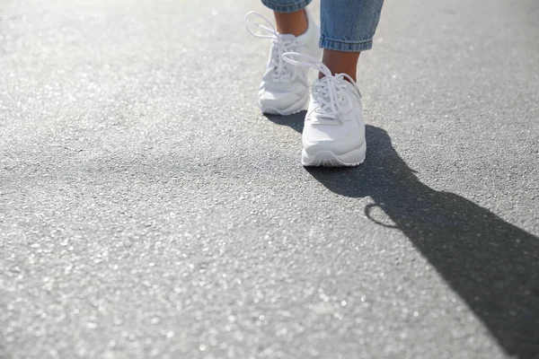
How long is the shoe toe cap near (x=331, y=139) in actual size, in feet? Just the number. 0.3
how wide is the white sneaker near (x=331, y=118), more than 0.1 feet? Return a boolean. True
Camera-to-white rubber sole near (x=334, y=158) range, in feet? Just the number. 5.4
